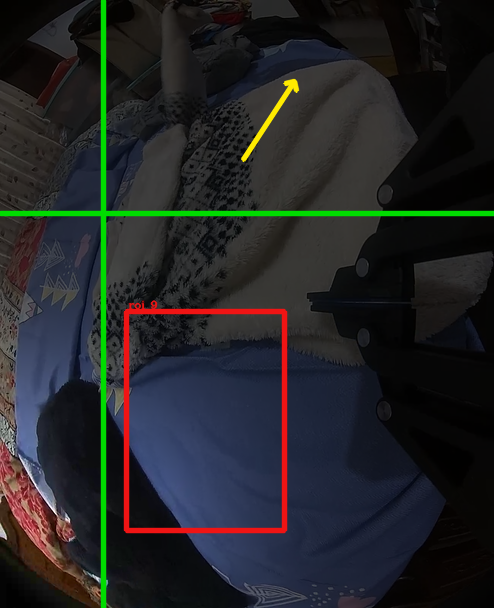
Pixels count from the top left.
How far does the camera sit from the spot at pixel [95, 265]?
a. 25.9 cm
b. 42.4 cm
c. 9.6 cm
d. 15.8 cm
b.
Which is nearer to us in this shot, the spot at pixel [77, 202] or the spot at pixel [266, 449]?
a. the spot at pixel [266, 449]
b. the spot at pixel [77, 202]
a.
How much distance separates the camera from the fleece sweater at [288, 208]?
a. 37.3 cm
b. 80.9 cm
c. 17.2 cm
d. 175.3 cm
c.
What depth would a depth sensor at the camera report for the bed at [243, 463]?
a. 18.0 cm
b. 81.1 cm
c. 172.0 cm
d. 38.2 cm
a.
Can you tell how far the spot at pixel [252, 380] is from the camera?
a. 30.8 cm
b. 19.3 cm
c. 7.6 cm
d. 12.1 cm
b.
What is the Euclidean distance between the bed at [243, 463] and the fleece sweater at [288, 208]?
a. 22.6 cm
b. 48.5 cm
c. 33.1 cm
a.
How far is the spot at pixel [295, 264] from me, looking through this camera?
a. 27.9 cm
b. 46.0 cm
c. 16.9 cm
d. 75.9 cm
c.
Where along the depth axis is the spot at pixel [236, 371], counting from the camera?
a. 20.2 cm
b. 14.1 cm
a.
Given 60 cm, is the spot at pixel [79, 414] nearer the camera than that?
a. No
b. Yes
b.
